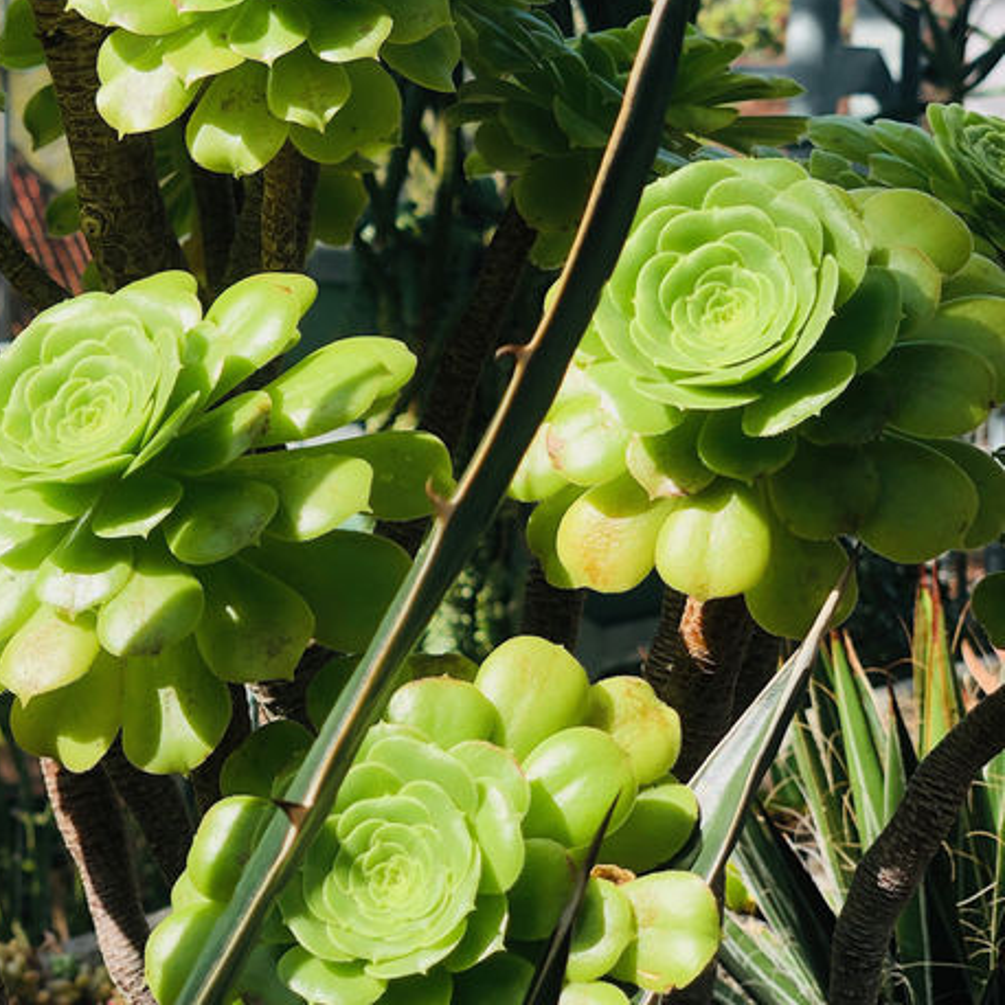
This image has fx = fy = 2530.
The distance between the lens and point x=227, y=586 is 0.86 m.
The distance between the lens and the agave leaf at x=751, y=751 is 0.89 m.
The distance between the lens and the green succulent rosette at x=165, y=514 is 0.84 m.
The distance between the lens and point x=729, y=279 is 0.89 m.
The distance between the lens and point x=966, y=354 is 0.88 m.
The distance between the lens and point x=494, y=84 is 1.07 m.
